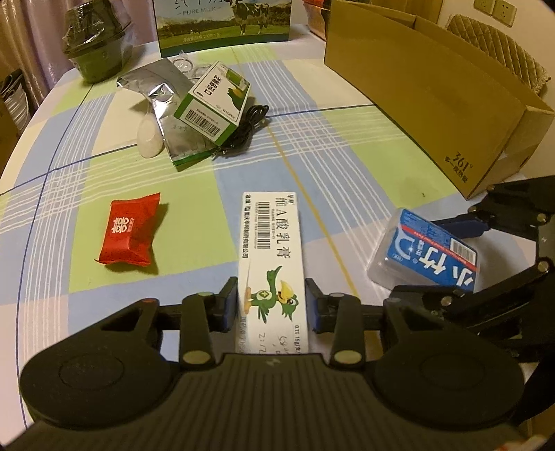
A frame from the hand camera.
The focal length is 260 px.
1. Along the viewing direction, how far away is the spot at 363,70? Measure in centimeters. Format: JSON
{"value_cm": 30.4}
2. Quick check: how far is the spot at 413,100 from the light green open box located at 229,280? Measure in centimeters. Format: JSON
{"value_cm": null}
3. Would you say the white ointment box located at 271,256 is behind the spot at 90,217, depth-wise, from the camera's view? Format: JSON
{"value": false}
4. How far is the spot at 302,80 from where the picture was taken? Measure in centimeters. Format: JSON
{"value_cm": 34.4}
